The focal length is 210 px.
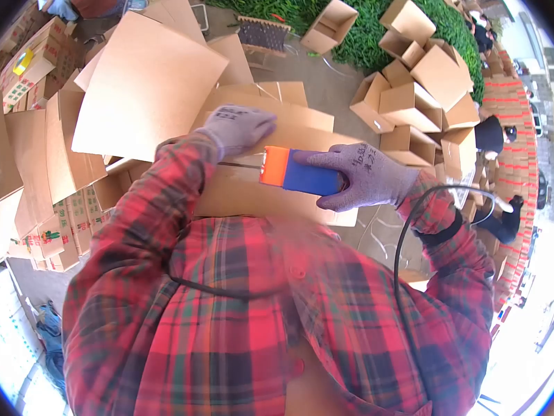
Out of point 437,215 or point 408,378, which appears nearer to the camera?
point 408,378

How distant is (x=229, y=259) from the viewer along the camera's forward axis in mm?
184

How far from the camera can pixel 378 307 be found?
17.7cm

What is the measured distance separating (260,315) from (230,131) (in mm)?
247

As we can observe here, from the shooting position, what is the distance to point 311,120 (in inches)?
27.82

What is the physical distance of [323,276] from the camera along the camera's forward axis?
0.192 m

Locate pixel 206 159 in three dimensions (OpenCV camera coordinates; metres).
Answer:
(-0.093, -0.064, 0.264)

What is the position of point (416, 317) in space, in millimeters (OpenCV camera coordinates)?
(153, 118, 172)

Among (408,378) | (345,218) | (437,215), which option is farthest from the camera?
(345,218)

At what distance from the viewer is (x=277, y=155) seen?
302 millimetres

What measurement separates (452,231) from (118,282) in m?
0.419

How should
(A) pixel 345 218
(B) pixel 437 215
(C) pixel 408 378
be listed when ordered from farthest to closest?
(A) pixel 345 218, (B) pixel 437 215, (C) pixel 408 378

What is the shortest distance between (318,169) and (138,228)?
243 millimetres

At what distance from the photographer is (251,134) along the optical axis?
316 millimetres

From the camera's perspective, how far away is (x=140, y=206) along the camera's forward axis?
210 millimetres

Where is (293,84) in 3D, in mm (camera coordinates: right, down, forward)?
(66, -481, 727)

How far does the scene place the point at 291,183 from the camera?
0.302 meters

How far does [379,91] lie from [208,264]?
5.031ft

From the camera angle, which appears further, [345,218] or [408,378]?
[345,218]

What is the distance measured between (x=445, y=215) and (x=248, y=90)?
2.316 feet

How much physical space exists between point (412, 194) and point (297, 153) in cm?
17.0

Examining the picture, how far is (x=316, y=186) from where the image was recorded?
29.4cm
